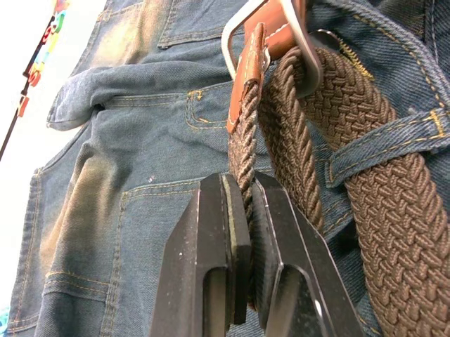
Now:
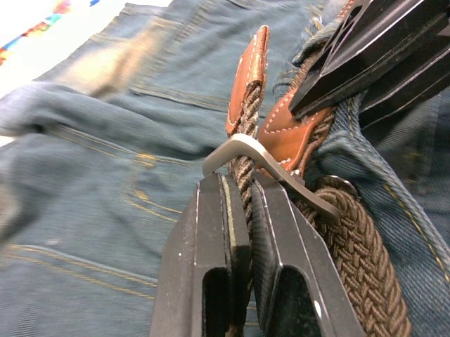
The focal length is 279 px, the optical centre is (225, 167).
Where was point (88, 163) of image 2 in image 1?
[150, 117]
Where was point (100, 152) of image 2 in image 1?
[156, 105]
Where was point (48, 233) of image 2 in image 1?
[144, 175]
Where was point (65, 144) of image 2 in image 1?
[126, 110]
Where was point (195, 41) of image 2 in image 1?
out of view
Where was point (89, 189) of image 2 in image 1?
[160, 134]
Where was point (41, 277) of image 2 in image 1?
[154, 203]
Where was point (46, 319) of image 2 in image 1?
[171, 225]
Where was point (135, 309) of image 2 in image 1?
hidden
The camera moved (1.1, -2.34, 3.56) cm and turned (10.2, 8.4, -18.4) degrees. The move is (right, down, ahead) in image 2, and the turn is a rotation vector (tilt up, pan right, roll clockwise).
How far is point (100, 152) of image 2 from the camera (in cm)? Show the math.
In image 1: (156, 105)
Lens distortion: small
Corrected for the turn = (156, 105) rotated by (-10.2, -8.4, 18.4) degrees = (130, 128)
Disparity in x = 130 - 100 = 30 px
Pixels from centre = 130 - 225 = -95 px
Depth = (focal length · move right - pixels from centre · move ahead) / disparity = (279 · 1.1 - (-95) · 3.56) / 30 = (306.9 - (-338.2)) / 30 = 645.1 / 30 = 21.5 cm
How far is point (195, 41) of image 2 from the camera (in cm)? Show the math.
In image 1: out of view, so can't triangulate
Depth ≈ 27.8 cm
